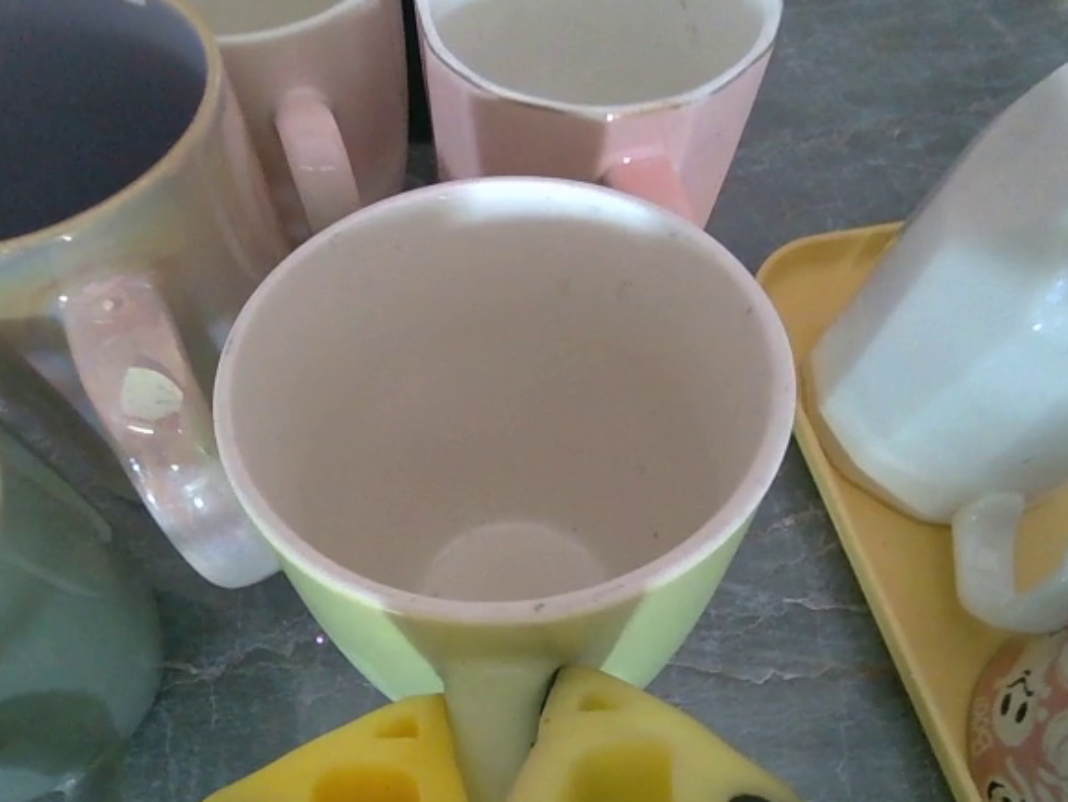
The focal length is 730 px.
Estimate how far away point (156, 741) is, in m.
0.20
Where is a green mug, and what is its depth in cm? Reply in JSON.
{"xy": [495, 389], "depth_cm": 15.1}
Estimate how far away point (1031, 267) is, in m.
0.15
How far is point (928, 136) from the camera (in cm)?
30.0
